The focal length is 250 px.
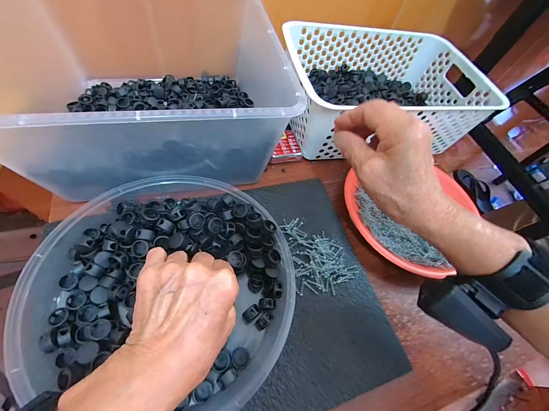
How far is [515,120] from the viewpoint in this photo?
46.94 inches

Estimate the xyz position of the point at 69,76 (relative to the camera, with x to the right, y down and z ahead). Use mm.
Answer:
(-326, -205, 394)

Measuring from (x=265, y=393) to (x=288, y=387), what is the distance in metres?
0.02

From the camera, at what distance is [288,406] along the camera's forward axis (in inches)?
8.76

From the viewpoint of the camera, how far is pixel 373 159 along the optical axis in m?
0.20

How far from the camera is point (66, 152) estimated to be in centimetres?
23.3

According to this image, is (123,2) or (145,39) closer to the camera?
(123,2)

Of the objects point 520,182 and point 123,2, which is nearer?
point 123,2

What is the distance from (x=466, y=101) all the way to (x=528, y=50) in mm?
490

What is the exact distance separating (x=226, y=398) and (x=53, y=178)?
0.27 meters

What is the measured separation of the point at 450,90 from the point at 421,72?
0.235 feet

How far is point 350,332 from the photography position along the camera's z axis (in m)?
0.26

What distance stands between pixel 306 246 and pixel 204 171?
0.499 feet

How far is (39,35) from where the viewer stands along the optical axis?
34.4 centimetres

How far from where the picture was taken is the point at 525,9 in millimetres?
438

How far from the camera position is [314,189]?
14.00 inches

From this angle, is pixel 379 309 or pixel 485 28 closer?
pixel 379 309

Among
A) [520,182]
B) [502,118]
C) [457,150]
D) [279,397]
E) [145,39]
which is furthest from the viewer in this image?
[502,118]

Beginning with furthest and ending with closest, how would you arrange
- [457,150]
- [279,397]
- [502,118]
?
[502,118]
[457,150]
[279,397]

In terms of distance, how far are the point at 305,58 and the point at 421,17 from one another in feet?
1.21

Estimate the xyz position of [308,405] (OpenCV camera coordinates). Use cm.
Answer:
(3.1, 18.2, 22.5)

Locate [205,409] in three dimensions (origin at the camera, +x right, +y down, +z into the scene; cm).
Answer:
(-5.6, 16.5, 20.0)

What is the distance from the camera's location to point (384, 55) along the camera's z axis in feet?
1.49
